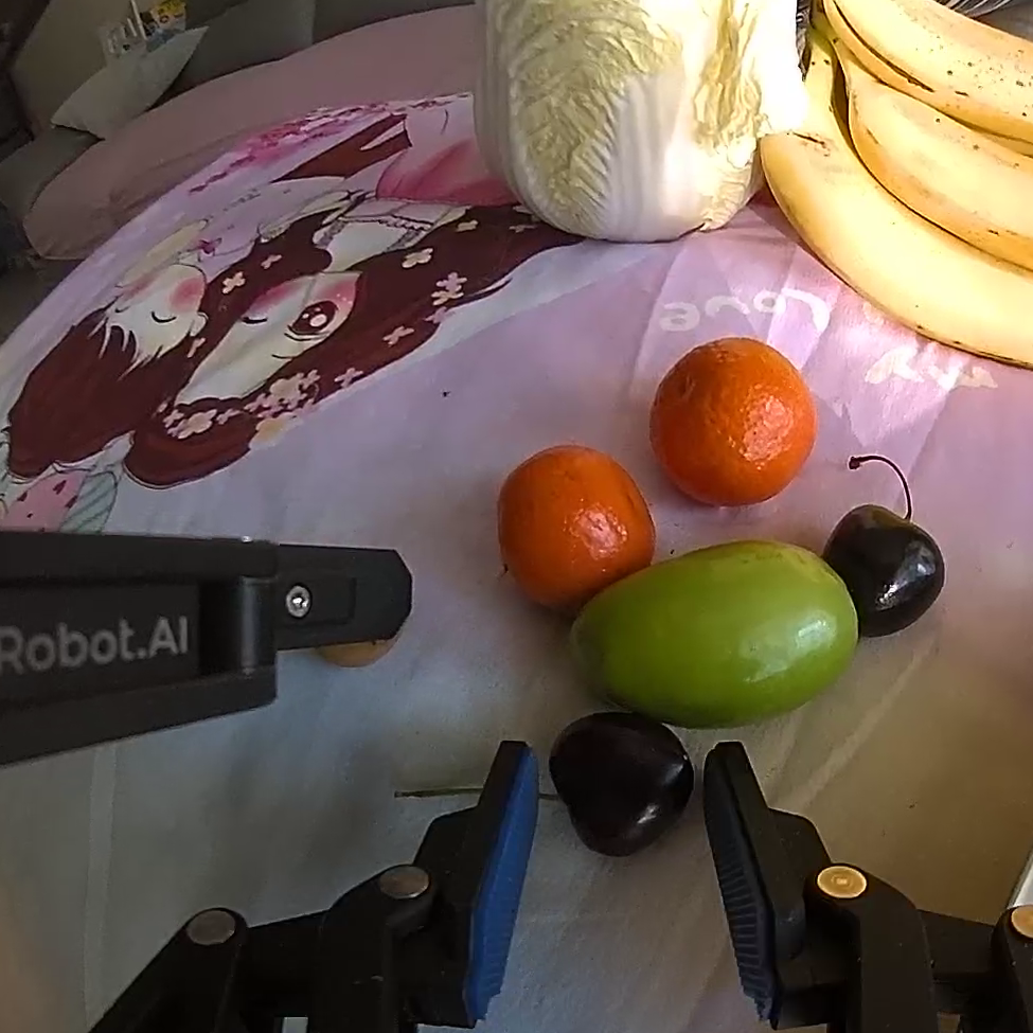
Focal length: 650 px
Reading the image from left to right, which do you come to first, the napa cabbage or the stemmed cherry seen at (884, 568)? Format: JSON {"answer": "the napa cabbage"}
Would the claim 'the napa cabbage sits to the left of the stemmed cherry seen at (884, 568) from the camera's view' be a mistake? Format: JSON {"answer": "no"}
